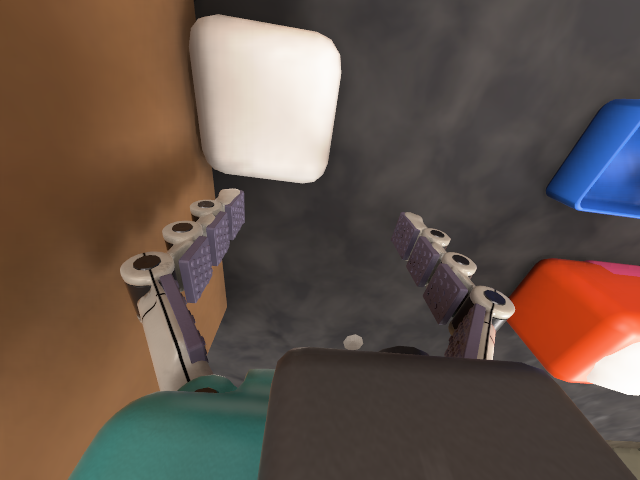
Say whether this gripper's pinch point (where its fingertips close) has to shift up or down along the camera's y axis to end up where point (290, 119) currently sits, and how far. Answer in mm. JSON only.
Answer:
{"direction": "up", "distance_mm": 63}

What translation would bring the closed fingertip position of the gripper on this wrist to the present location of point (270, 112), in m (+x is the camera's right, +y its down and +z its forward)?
(-0.032, -0.066, -0.007)

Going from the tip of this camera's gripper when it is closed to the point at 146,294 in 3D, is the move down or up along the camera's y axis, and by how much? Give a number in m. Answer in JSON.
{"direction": "down", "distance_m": 0.029}

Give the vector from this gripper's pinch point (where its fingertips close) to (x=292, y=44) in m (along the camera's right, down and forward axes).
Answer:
(-0.017, -0.094, -0.022)

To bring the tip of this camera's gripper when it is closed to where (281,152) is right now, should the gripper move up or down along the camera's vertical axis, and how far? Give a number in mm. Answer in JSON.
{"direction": "up", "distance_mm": 46}

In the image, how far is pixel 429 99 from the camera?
0.557 feet

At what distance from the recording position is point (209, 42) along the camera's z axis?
12.5 cm

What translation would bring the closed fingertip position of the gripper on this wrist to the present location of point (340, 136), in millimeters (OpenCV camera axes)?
(14, -69, 34)

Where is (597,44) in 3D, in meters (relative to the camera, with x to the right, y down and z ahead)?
(0.181, -0.128, 0.154)

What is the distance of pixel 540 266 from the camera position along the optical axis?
9.42 inches

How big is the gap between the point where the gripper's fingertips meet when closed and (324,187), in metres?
0.066

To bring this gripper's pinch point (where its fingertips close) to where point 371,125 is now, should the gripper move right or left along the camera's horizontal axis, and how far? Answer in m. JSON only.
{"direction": "right", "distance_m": 0.037}

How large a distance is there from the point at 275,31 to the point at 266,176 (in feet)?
0.264

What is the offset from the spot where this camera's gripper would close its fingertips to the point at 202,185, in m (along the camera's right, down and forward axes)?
(-0.090, -0.030, 0.027)

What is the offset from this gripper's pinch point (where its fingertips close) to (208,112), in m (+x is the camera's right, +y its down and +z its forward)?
(-0.070, -0.066, -0.006)

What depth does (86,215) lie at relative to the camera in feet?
0.279

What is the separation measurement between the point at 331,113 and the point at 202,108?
0.260 feet

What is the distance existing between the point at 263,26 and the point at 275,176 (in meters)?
0.081

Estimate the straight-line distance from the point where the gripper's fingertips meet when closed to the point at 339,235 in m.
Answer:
0.085

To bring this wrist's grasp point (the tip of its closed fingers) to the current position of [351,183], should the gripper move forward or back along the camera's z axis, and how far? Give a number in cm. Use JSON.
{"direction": "forward", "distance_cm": 5.4}
